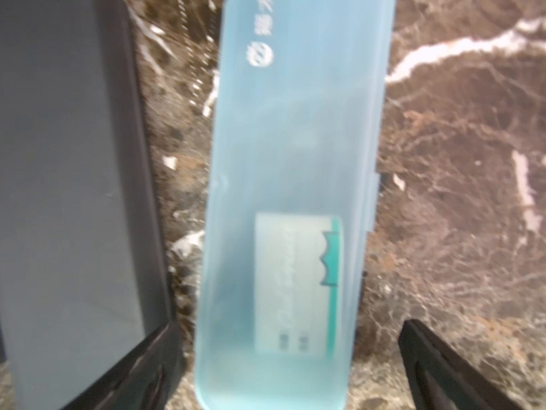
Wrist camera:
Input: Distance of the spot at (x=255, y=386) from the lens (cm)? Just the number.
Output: 10.9
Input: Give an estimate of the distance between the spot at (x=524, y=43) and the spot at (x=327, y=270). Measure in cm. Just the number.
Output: 14.3
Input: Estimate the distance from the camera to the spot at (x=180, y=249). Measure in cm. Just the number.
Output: 12.7
